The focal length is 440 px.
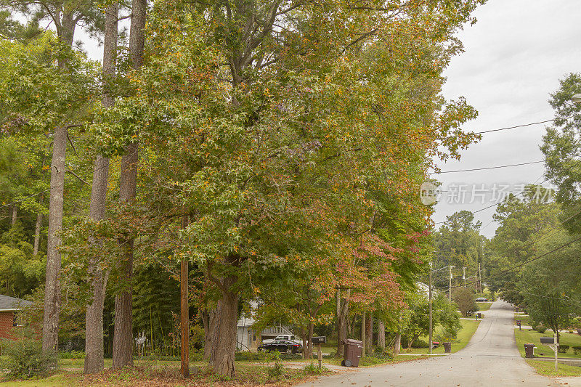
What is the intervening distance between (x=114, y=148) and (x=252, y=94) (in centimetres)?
340

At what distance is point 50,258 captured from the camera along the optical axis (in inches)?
679

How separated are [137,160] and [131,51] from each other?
3.33m

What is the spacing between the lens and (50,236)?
17703 mm

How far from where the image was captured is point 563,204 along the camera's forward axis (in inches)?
1287

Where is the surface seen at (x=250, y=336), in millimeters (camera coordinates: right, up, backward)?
(-3570, -12671, -39406)

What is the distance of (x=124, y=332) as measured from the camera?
1341 centimetres

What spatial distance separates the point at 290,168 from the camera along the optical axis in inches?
458

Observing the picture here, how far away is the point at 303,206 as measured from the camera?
1172 cm

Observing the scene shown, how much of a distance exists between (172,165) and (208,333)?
48.3 ft

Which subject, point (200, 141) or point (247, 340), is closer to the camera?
point (200, 141)

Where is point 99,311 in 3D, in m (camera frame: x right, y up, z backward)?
(-5.86, -3.64, -13.68)

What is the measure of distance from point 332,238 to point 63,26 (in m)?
14.0

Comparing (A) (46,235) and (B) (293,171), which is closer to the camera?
(B) (293,171)

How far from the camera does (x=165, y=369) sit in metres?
13.7

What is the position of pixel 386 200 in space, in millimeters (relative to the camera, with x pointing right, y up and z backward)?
(4675, -320, -21781)

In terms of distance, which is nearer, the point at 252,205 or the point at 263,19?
the point at 252,205

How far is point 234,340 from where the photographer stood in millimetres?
13109

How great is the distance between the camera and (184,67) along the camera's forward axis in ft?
33.0

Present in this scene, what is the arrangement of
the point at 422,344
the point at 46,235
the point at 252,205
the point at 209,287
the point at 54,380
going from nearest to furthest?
the point at 252,205 < the point at 54,380 < the point at 209,287 < the point at 46,235 < the point at 422,344

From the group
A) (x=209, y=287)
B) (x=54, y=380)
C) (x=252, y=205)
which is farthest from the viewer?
(x=209, y=287)

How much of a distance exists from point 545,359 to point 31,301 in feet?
111

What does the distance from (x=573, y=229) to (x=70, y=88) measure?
32.6 metres
